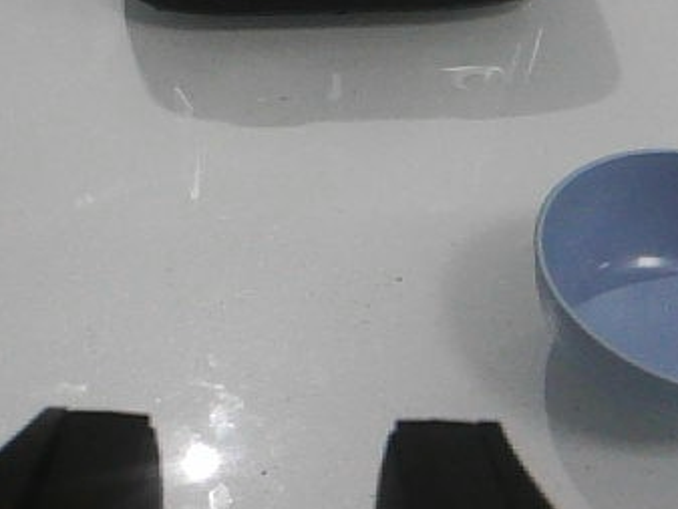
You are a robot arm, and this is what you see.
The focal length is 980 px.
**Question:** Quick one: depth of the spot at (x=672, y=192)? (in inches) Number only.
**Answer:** 18.0

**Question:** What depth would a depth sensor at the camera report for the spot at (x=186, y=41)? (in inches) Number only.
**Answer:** 23.4

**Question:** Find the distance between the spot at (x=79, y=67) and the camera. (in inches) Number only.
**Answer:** 22.6

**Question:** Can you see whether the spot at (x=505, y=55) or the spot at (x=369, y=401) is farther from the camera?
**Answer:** spot at (x=505, y=55)

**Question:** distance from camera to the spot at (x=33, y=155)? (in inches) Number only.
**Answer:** 20.4

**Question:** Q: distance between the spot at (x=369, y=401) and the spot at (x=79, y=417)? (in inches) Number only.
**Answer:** 12.3

